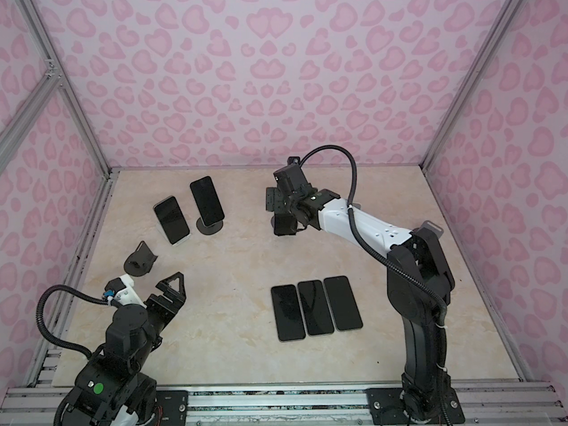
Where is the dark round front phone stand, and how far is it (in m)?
(140, 263), 0.922 m
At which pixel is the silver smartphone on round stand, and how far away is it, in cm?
(207, 202), 98.7 cm
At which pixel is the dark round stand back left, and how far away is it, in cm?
(207, 229), 105.0 cm
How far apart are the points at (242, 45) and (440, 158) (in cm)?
80.5
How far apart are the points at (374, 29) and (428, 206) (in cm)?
59.6
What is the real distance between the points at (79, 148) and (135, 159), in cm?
19.4
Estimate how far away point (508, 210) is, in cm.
90.8
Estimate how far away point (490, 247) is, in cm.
97.0
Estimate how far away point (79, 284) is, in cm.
96.0
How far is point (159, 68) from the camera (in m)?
0.97
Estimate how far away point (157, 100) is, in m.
1.05
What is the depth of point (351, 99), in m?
1.06
